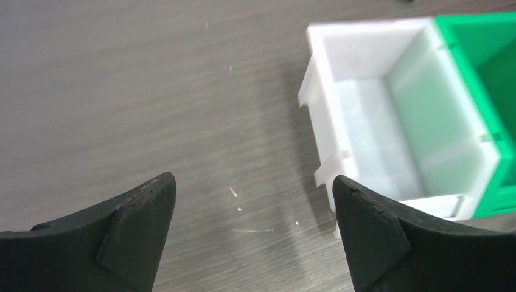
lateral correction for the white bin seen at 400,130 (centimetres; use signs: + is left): -15.8
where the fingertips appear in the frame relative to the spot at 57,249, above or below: above
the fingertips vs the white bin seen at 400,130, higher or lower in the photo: lower
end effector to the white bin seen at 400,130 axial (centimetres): 11.5
